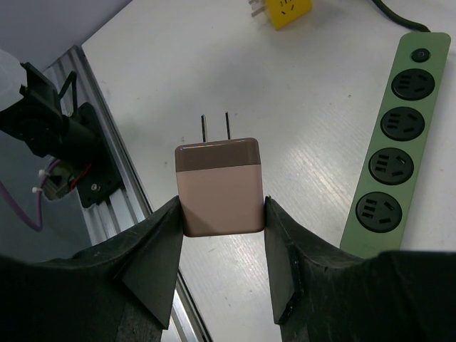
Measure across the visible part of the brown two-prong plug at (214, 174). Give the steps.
True span ~ 4.0 cm
Edges: (177, 178), (261, 171)
Span in the image = sqrt((261 - 177)**2 + (178 - 171)**2) = 84 px
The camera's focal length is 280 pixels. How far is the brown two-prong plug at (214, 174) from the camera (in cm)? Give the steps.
Depth = focal length * true span / span in the image = 280 * 4.0 / 84 = 13.3 cm
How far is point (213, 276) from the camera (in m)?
0.31
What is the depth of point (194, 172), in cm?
13.3
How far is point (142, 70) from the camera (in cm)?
48.9
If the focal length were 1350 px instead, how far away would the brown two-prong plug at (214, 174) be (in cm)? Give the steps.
Depth = focal length * true span / span in the image = 1350 * 4.0 / 84 = 64.3 cm
